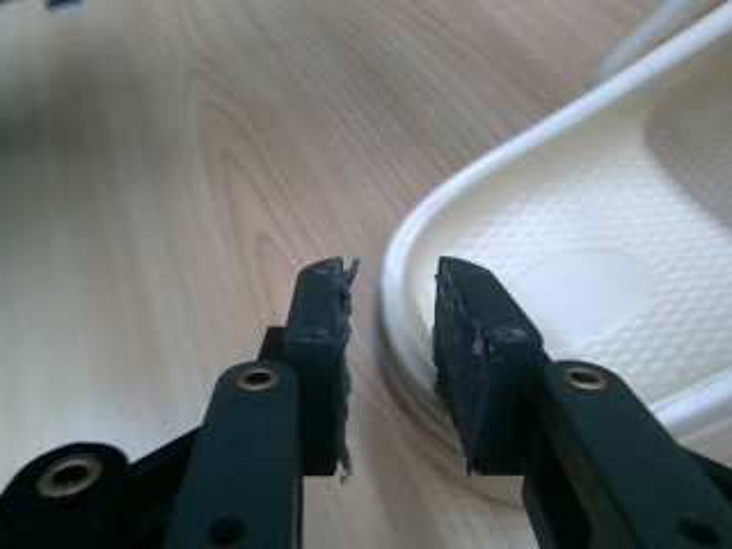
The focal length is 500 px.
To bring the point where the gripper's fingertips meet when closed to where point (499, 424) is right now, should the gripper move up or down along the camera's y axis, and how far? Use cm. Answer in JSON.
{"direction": "down", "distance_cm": 1.7}

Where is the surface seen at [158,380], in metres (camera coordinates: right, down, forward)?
(-0.068, 0.035, 0.161)

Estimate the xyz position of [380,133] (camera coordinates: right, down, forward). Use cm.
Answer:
(0.6, -5.9, 20.9)

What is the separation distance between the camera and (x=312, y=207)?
19.2cm

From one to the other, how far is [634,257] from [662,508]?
0.437 ft

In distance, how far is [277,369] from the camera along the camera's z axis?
0.236ft

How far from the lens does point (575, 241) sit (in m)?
0.169

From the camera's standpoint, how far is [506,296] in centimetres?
8.8

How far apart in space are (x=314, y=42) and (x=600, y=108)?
141 mm

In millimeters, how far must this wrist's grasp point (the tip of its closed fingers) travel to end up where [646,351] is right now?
80

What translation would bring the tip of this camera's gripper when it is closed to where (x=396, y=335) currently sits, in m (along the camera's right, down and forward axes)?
(0.003, 0.011, 0.030)

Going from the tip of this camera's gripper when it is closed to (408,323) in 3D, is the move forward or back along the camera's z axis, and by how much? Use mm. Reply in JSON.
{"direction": "forward", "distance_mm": 29}

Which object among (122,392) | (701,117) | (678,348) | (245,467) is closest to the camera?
(245,467)

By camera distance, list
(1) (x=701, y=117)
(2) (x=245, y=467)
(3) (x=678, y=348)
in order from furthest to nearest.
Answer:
(1) (x=701, y=117)
(3) (x=678, y=348)
(2) (x=245, y=467)

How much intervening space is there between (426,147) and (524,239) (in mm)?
58

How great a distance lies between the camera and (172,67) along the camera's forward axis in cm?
25.2

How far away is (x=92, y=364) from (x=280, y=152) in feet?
0.359

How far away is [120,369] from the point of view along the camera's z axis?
0.542ft

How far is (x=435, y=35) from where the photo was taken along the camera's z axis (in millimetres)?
239

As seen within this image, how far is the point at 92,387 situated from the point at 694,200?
0.707ft

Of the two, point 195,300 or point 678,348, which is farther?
point 195,300

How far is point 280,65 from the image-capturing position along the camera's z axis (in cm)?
24.2

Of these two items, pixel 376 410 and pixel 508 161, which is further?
pixel 508 161

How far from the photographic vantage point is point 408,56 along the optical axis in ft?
0.766

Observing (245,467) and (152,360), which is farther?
(152,360)

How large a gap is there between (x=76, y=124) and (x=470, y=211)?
19.5 centimetres

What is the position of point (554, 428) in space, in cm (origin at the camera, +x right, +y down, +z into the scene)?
(2.5, 2.1, 6.7)
